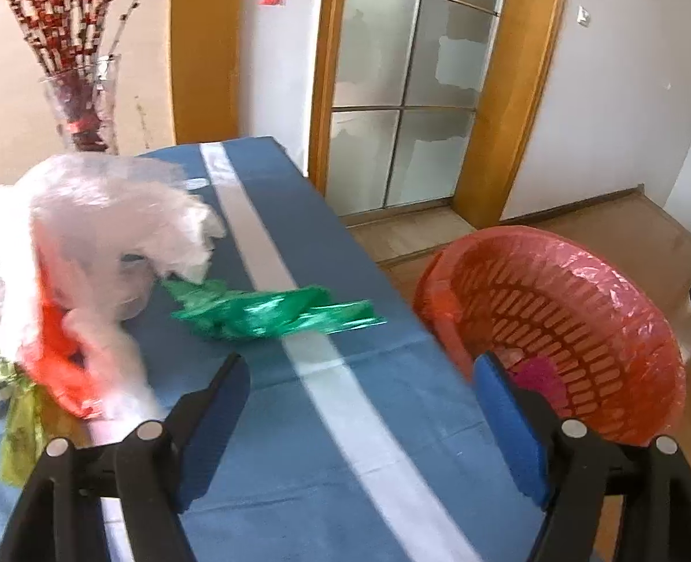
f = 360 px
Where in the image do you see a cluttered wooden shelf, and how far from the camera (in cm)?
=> No cluttered wooden shelf in view, so I can't say.
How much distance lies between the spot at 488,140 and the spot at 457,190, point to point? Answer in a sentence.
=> The spot at 457,190 lies at a distance from the spot at 488,140 of about 34.8 centimetres.
